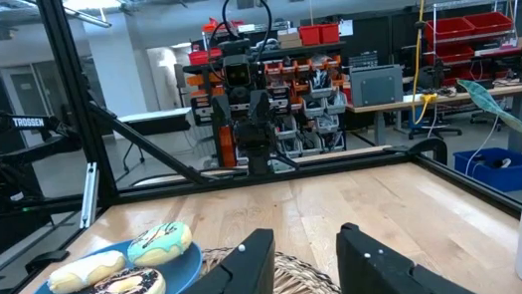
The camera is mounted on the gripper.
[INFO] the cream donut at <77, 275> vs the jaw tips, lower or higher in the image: lower
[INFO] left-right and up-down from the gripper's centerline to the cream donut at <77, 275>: 0.238 m left, then 0.172 m down
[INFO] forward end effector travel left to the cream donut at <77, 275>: 0.209 m
